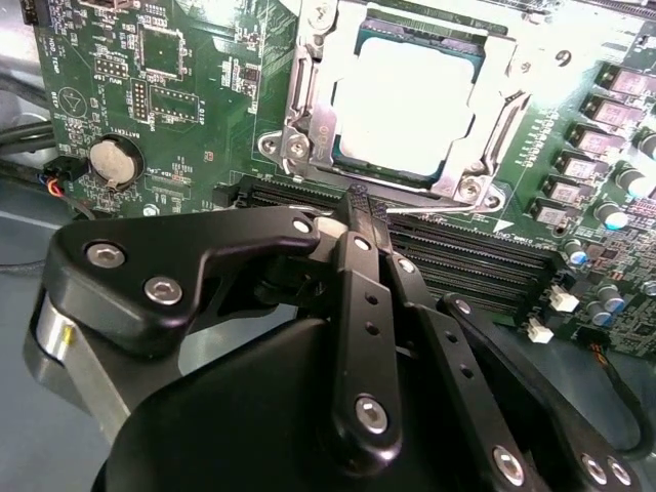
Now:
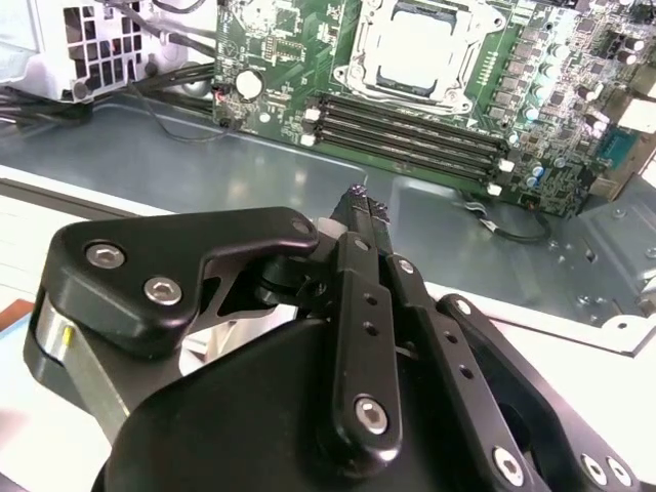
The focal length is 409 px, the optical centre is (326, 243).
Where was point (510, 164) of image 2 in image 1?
[573, 299]
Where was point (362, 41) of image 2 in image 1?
[303, 92]
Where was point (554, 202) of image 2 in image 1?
[631, 340]
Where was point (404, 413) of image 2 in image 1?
on the gripper
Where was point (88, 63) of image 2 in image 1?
out of view
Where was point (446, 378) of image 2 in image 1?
on the gripper
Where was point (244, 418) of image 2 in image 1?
on the gripper
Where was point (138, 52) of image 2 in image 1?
out of view
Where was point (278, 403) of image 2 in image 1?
on the gripper
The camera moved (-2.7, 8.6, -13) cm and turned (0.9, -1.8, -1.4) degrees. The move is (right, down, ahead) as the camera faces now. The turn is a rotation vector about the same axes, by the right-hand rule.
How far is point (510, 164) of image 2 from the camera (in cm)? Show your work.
Same point in image 1: (573, 299)
Lens distortion: small
Corrected for the turn = (573, 299) rotated by (-0.9, 1.8, 1.4) degrees = (590, 313)
Parallax in y = 313 - 164 = 149 px
Pixels from centre = 313 - 243 = 70 px
Depth = (focal length · move down - pixels from centre · move ahead) / parallax = (409 · 8.6 - 70 · (-13)) / 149 = (3517.4 - (-910)) / 149 = 4427.4 / 149 = 29.7 cm
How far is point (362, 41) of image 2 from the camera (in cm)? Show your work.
Same point in image 1: (303, 92)
Lens distortion: small
Corrected for the turn = (303, 92) rotated by (-0.9, 1.8, 1.4) degrees = (320, 99)
Parallax in y = 99 - 41 = 58 px
Pixels from centre = 99 - 243 = -144 px
Depth = (focal length · move down - pixels from centre · move ahead) / parallax = (409 · 8.6 - (-144) · (-13)) / 58 = (3517.4 - 1872) / 58 = 1645.4 / 58 = 28.4 cm
